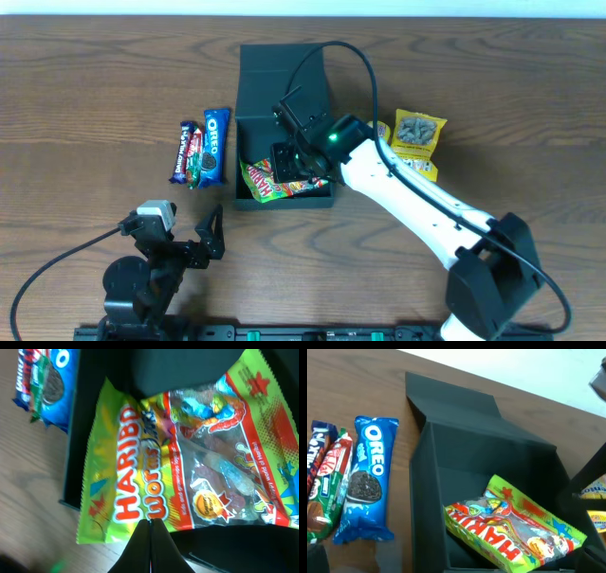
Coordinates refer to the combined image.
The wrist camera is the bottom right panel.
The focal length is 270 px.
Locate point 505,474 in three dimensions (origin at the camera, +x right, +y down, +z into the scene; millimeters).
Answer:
(76, 21, 425)

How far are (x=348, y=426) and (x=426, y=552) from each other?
0.726 ft

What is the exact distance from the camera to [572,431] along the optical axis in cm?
65.4

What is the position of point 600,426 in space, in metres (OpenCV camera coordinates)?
(0.396, -0.095, 0.750)

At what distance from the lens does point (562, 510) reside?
361 millimetres

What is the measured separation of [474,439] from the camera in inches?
14.24

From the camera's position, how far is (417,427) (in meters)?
0.437

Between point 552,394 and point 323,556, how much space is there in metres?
0.741

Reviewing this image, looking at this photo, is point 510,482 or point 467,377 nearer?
point 510,482

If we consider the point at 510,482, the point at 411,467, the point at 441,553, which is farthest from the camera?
the point at 510,482

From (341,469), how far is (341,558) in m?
0.093

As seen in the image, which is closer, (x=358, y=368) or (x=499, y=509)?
(x=499, y=509)

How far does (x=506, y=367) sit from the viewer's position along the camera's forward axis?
0.658 meters

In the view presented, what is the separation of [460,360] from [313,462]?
0.454m

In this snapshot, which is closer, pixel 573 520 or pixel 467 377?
pixel 573 520

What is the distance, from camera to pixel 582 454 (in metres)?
0.597

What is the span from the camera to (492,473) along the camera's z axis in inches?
16.51

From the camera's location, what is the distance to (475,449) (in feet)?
1.236

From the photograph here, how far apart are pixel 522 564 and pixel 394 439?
0.220m

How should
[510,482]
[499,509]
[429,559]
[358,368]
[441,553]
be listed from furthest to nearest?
[358,368]
[510,482]
[499,509]
[429,559]
[441,553]

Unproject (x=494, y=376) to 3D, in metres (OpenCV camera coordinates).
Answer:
(0.093, -0.209, 0.675)

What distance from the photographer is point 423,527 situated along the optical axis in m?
0.276

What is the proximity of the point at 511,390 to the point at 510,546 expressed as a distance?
48.6 cm
